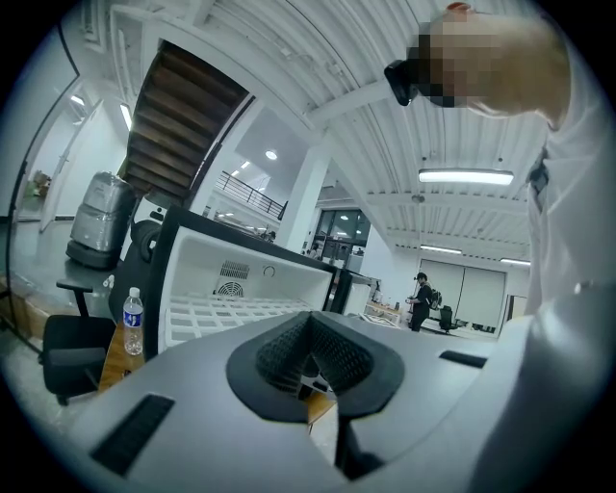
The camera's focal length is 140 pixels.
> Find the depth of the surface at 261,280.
49 cm
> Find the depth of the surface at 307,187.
148 cm
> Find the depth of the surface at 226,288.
40 cm
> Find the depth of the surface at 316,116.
128 cm
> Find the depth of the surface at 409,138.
112 cm
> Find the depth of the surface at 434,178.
132 cm
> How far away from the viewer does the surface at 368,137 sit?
153 cm
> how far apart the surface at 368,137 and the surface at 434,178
97 cm
